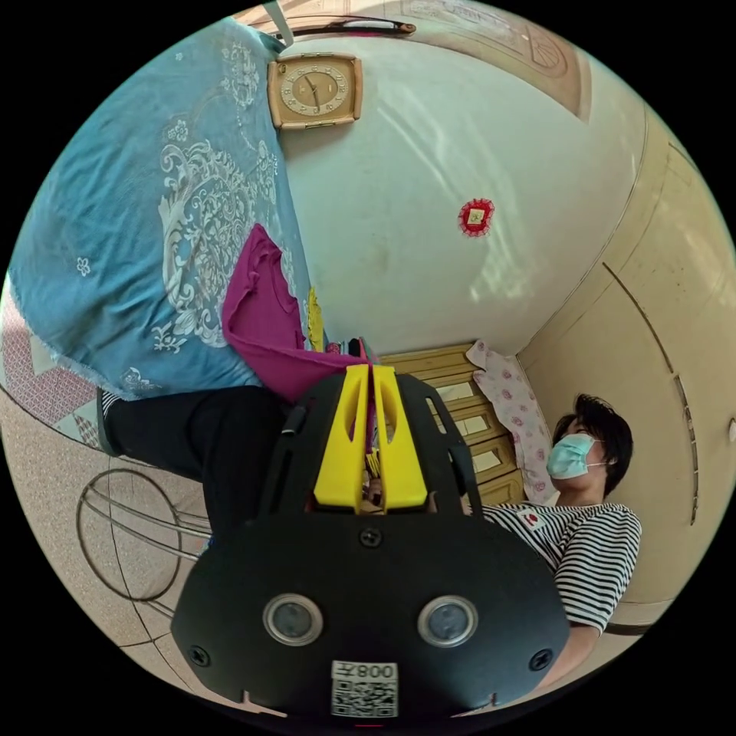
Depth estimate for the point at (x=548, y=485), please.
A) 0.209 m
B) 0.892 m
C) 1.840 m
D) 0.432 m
C
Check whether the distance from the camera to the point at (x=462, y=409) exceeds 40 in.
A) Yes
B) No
A
